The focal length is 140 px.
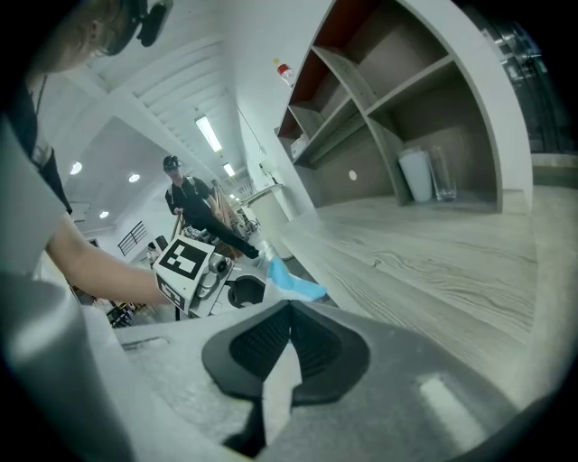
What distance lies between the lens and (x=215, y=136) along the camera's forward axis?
6.764 feet

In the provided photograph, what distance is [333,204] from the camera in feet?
2.561

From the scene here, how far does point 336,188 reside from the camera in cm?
78.4

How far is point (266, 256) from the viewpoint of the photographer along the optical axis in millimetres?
1918

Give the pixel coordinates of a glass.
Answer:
(444, 179)

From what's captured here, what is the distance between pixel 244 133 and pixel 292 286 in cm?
288.9

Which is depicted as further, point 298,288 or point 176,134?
point 176,134

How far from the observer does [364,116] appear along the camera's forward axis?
26.7 cm

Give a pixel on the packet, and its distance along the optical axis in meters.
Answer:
(295, 281), 0.160 meters

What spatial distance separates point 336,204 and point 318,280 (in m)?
0.580

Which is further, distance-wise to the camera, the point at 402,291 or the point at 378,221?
the point at 378,221

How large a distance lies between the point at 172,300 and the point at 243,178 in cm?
438.6

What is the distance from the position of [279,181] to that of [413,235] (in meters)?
1.761

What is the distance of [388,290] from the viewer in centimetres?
15.5

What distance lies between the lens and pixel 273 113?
36.59 inches

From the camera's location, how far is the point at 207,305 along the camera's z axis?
158mm

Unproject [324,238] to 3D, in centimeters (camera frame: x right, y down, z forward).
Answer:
(10.7, 2.3, 41.2)

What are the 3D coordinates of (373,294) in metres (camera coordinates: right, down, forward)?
(0.116, 0.089, 0.164)

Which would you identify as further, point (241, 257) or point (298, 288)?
point (241, 257)
